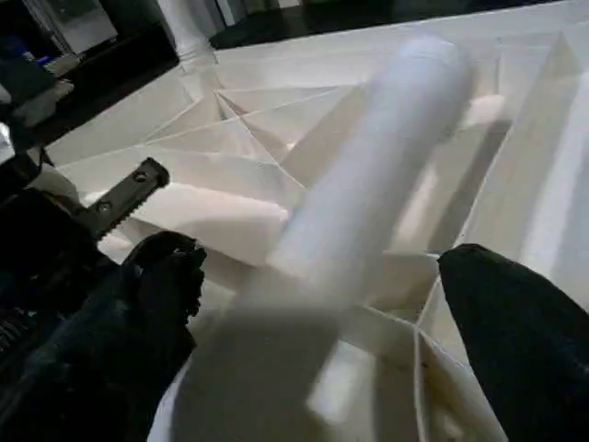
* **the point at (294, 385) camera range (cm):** 15
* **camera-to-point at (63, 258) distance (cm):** 16
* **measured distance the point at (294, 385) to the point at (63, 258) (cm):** 12
